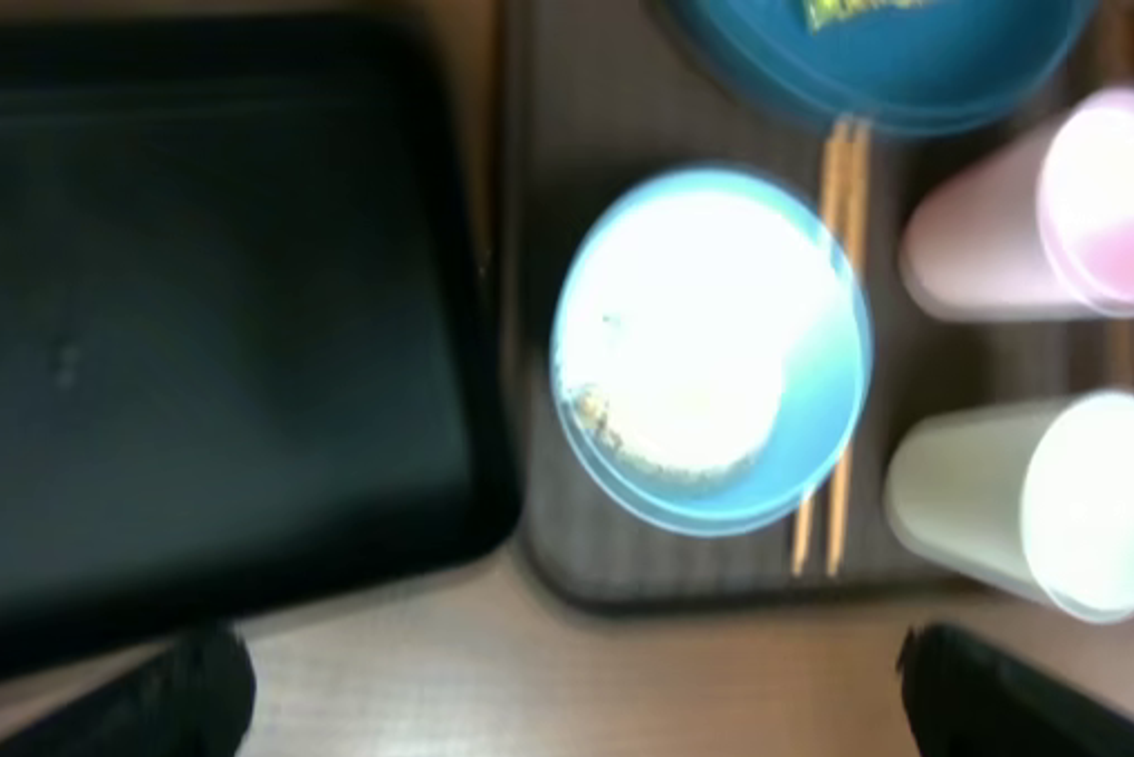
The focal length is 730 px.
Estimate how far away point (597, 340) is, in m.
0.275
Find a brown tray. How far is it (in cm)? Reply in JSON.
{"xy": [619, 112], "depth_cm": 29.5}
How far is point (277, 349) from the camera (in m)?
0.256
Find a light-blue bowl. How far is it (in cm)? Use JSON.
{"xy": [757, 494], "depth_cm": 27.2}
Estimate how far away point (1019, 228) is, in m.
0.261
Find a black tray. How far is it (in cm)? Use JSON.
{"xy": [181, 427], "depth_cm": 24.6}
